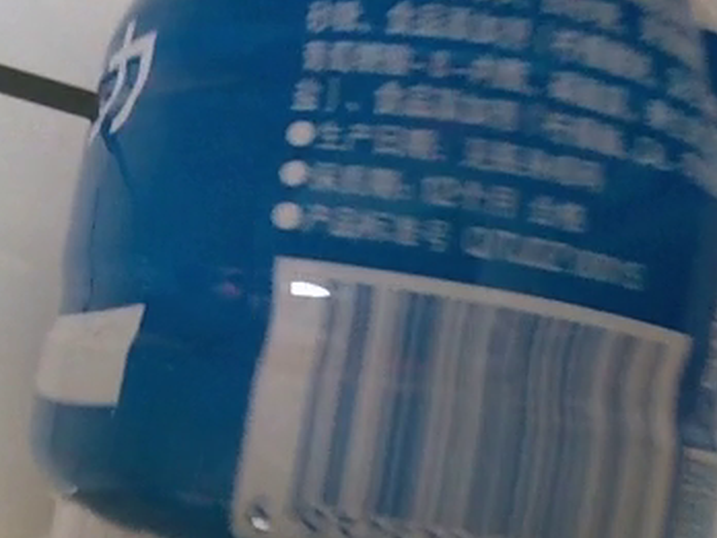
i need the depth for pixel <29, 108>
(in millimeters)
110mm.
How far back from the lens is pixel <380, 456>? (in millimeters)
50mm.
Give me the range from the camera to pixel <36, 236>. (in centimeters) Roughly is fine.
11cm.
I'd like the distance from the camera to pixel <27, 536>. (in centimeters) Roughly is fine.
10cm.
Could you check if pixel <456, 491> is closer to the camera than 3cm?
No.
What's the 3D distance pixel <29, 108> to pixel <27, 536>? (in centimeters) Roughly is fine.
6cm.
